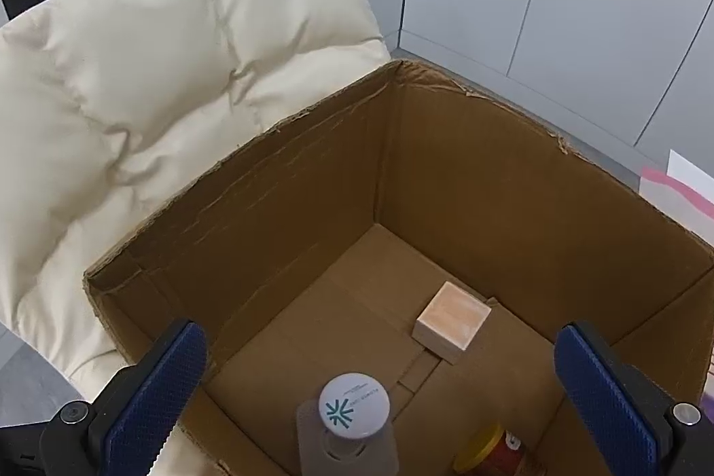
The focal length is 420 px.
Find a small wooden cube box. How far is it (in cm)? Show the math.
Position in the image: (452, 320)
Edges: (431, 350), (469, 293)
Size in the image = sqrt((469 - 431)^2 + (350 - 293)^2) = 69 px
Actual size: about 6.3 cm
Depth = focal length * actual size / size in the image = 420 * 6.3 / 69 = 38.3 cm
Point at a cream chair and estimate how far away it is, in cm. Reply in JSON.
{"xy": [124, 126], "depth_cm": 31.7}
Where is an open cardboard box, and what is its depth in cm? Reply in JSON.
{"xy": [518, 180], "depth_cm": 31.0}
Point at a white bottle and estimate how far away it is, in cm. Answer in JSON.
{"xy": [352, 415], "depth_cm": 29.9}
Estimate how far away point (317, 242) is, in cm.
39.5
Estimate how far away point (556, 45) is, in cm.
108.4
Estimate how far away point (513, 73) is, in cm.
124.3
